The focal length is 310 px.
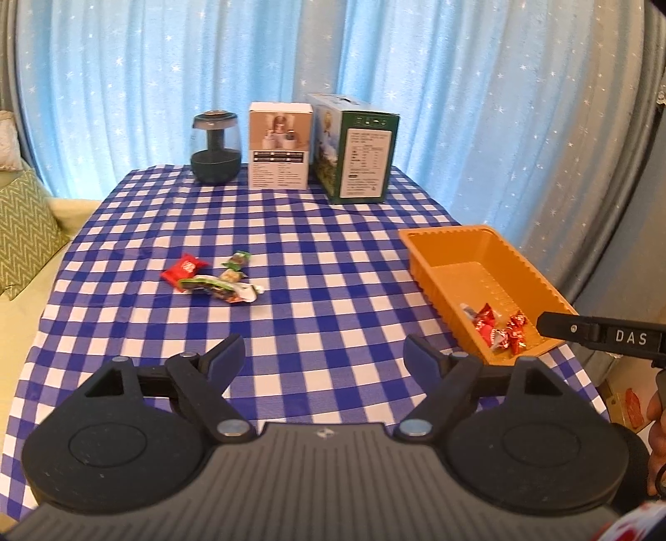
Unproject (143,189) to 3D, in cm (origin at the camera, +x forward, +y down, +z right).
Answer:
(65.0, -18.1, -44.0)

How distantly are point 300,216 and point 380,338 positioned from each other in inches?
12.01

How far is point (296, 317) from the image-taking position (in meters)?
0.40

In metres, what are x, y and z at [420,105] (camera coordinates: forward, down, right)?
(0.802, -0.466, 0.282)

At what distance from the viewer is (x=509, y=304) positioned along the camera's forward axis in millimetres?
456

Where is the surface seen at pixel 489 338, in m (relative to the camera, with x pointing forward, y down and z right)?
(0.339, 0.093, 0.204)

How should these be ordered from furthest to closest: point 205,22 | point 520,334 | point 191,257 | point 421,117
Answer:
point 421,117 → point 205,22 → point 191,257 → point 520,334

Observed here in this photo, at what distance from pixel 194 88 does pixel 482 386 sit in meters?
1.03

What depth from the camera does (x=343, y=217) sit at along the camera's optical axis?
2.011 feet

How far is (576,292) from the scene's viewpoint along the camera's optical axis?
1050 millimetres

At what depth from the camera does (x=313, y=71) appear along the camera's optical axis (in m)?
0.71

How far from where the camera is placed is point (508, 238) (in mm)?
1129

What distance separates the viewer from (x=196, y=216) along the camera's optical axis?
56.8 cm

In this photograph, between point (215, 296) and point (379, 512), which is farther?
point (215, 296)

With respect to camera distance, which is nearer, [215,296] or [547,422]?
[547,422]

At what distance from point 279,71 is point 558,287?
4.677 feet

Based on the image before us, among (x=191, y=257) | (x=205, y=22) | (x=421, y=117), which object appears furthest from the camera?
(x=421, y=117)

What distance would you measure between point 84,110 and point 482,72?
1409 mm

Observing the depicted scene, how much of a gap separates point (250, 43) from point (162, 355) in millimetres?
851

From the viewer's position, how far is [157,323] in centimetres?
36.0

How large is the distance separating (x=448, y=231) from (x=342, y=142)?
262 millimetres

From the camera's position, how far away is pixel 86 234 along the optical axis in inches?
18.86

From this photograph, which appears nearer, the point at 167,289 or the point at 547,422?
the point at 547,422
